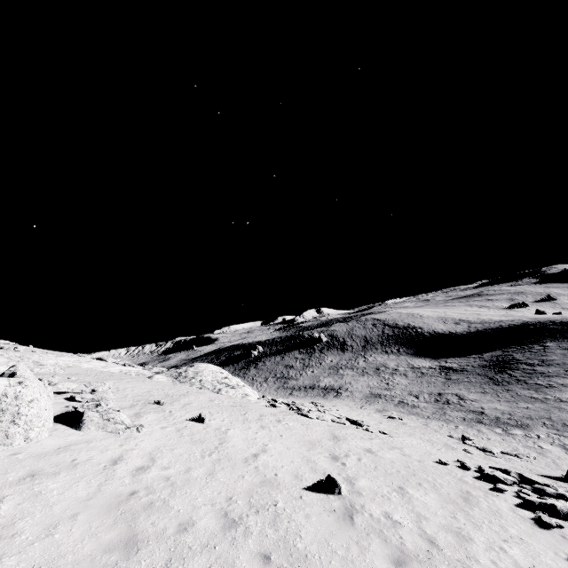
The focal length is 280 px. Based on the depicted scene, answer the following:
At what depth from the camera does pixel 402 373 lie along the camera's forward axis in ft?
190

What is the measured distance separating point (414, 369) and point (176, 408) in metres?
55.6

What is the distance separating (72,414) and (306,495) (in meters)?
11.3

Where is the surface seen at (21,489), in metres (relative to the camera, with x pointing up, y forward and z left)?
(-5.26, 7.27, 6.71)

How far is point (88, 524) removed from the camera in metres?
6.46

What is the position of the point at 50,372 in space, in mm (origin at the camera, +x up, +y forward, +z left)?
(-6258, 20125, 16572)

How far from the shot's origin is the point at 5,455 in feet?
28.4

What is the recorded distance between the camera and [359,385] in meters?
53.8

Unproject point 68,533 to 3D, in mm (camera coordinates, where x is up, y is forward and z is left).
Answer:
(-5378, 6113, 4633)

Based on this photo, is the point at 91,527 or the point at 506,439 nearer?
the point at 91,527

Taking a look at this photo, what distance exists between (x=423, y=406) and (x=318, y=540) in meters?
37.5

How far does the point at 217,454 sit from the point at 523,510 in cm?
1051

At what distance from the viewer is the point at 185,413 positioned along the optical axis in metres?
15.6

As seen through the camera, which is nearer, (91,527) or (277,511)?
(91,527)

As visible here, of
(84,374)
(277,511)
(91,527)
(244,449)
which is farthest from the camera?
(84,374)

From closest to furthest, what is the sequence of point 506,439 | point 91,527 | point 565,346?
point 91,527, point 506,439, point 565,346

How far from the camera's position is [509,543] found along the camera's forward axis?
24.3 ft

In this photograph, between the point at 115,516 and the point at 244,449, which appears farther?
the point at 244,449

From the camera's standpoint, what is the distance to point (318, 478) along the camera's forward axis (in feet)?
32.2

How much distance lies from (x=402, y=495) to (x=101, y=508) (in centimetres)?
882

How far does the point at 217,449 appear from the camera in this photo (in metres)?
11.3

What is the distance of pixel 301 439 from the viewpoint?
13789 millimetres

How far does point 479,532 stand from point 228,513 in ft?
22.5
